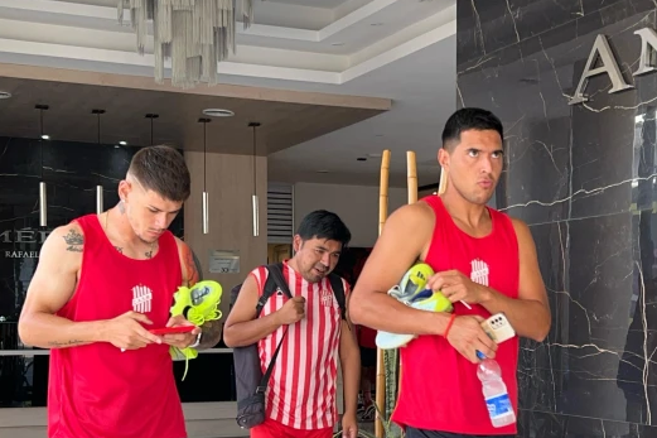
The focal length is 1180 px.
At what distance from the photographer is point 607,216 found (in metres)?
4.26

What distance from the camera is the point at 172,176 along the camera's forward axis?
3.12 m

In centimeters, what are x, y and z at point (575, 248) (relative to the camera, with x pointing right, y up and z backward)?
(94, -11, -443)

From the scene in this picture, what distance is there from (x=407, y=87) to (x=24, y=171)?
457cm

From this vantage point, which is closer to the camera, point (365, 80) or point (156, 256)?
point (156, 256)

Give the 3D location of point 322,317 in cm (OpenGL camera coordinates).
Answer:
(-2, -39, -463)

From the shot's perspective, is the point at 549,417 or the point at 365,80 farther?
the point at 365,80

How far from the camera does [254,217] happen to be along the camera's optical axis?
13.7 m

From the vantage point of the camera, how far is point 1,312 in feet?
42.3

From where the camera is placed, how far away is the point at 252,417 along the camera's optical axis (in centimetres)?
452

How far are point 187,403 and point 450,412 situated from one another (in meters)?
8.86

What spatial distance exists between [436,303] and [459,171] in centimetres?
39

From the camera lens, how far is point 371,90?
10.9m

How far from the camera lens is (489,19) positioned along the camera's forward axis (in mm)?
5071

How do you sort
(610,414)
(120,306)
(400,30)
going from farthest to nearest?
(400,30) → (610,414) → (120,306)

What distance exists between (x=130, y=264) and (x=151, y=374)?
1.00ft

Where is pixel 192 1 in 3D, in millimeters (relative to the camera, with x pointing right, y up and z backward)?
(-861, 1373, -7657)

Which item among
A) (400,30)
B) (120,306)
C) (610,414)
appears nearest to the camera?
(120,306)

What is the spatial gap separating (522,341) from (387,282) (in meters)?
1.68

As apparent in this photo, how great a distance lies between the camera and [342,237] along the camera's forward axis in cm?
459

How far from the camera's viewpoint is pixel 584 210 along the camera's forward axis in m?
4.40

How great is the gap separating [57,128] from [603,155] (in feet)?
29.4
